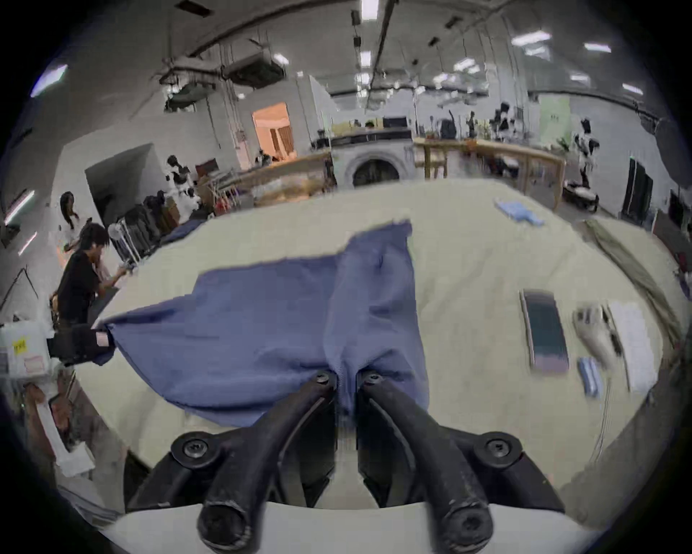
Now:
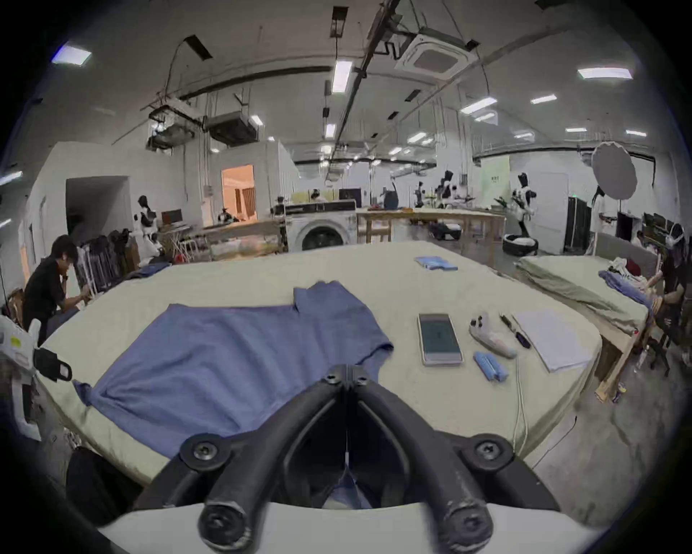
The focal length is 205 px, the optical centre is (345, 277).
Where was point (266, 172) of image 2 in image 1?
[301, 108]
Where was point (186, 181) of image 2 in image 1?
[216, 131]
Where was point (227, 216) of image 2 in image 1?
[265, 157]
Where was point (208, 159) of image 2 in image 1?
[235, 105]
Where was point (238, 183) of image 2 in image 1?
[272, 122]
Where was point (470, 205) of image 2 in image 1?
[528, 142]
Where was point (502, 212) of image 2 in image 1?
[563, 155]
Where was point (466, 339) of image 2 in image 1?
[570, 337]
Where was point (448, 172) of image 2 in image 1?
[504, 104]
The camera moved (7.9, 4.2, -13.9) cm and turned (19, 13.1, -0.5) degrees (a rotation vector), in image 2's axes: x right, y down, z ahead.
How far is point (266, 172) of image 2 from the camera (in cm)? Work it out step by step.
Same point in image 1: (301, 108)
Lens distortion: too large to triangulate
Depth by eye ~ 559.1 cm
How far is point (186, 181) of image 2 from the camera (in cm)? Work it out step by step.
Same point in image 1: (216, 131)
Lens distortion: too large to triangulate
Depth by eye ~ 449.4 cm
